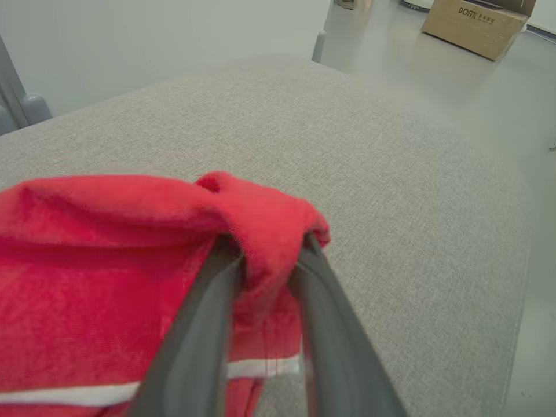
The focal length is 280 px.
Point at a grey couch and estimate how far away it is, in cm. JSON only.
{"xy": [271, 119], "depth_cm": 33.9}
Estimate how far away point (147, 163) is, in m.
0.257
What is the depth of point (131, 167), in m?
0.251
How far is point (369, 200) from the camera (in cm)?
27.0
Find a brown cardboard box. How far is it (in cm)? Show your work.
Pixel: (479, 25)
Edges: (422, 30), (520, 30)
Size in the image = 520 - 422 = 98 px
Real size ≈ 63.6 cm
Depth = focal length · real size / size in the image = 280 · 63.6 / 98 = 181.7 cm
